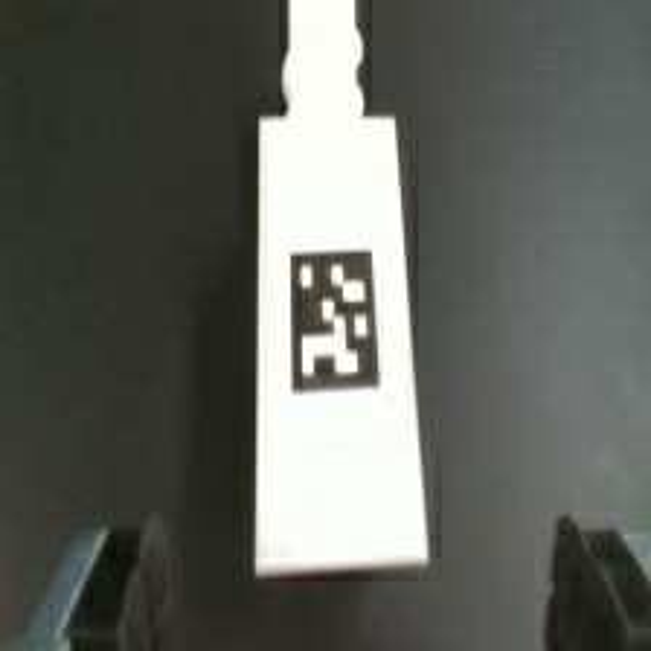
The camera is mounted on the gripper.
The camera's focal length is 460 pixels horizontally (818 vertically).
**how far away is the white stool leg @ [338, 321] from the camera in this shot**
It's about 11 centimeters away.

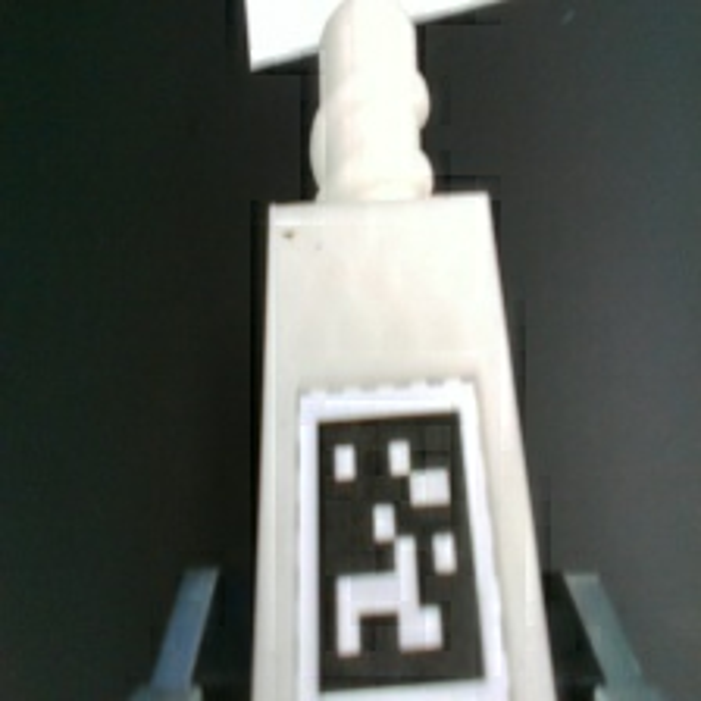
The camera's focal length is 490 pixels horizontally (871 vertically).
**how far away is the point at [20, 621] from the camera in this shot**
It's about 13 centimeters away.

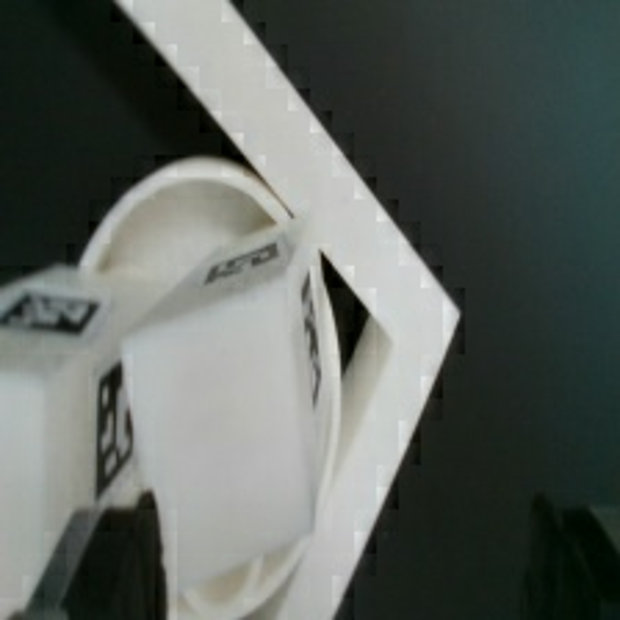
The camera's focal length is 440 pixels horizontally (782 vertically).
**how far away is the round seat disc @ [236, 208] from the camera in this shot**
It's about 17 centimeters away.

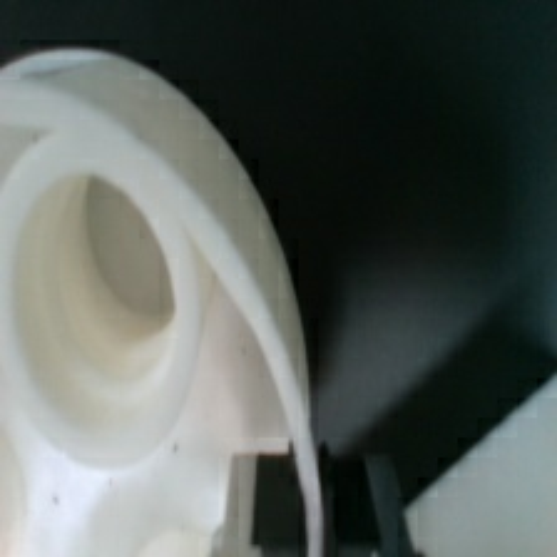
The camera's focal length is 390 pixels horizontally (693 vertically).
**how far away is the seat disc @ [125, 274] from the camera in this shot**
It's about 11 centimeters away.

